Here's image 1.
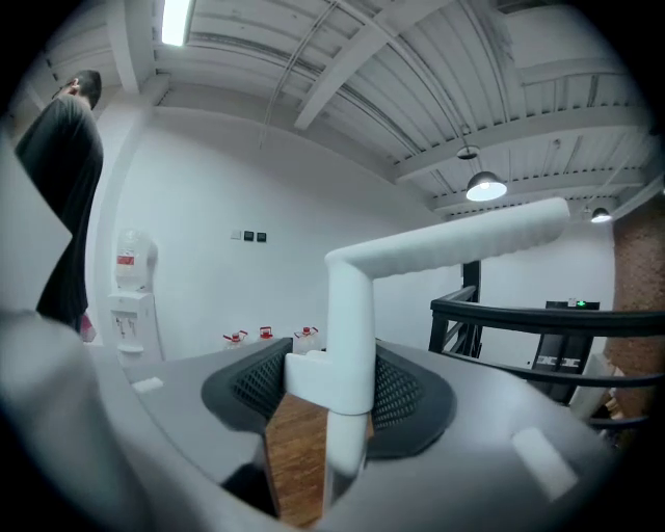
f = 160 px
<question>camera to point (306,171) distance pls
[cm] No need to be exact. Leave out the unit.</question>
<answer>168</answer>
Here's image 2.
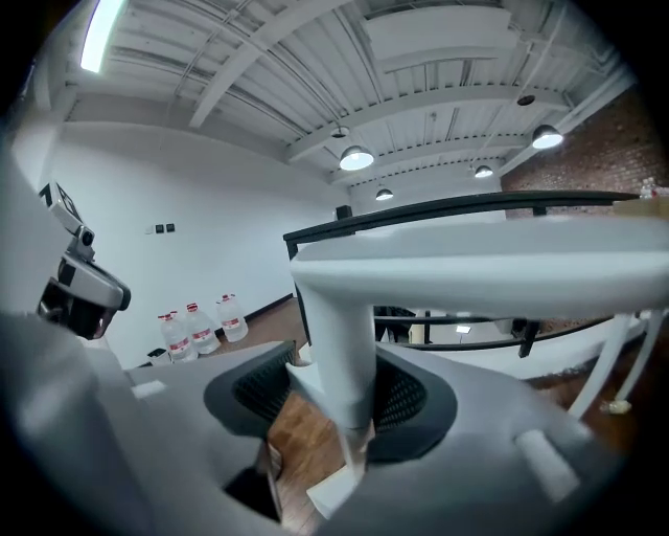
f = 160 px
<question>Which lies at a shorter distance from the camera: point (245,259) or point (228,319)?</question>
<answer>point (228,319)</answer>
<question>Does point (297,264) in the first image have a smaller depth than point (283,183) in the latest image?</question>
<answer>yes</answer>
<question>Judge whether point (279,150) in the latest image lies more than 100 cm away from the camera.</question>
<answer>yes</answer>
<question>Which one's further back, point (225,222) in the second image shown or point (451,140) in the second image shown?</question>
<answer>point (451,140) in the second image shown</answer>
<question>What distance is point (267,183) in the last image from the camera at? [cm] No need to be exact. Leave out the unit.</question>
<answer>247</answer>
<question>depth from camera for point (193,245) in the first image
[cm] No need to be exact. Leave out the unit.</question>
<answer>113</answer>
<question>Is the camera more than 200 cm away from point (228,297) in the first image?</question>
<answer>no</answer>
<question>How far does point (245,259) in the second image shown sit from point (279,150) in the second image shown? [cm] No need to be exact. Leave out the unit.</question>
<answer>224</answer>
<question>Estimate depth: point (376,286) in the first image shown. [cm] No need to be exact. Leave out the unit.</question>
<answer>233</answer>
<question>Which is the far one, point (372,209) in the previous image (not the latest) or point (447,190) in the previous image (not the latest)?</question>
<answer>point (447,190) in the previous image (not the latest)</answer>
